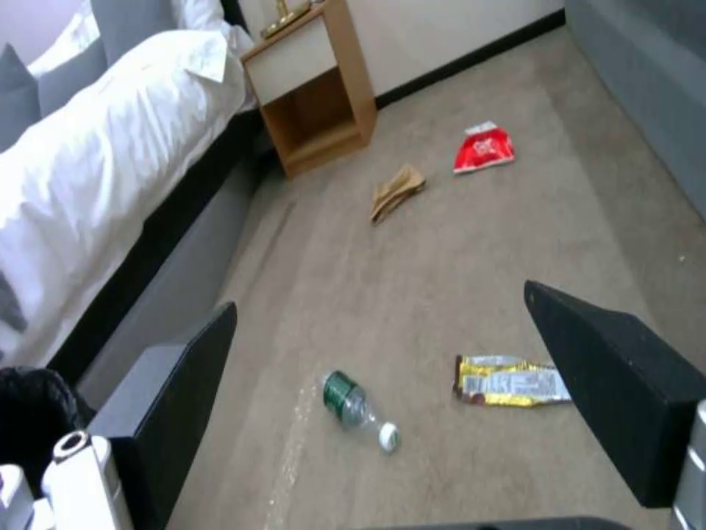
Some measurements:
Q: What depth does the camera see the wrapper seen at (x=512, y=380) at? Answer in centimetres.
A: About 57.6 cm
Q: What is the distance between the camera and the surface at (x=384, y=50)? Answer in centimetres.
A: About 163.0 cm
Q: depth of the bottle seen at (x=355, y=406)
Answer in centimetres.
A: About 63.4 cm
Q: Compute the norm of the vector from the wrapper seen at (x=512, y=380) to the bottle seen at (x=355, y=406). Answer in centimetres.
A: About 26.0 cm
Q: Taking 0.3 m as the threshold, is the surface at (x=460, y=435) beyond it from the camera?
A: Yes
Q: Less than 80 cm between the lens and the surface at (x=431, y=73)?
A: No
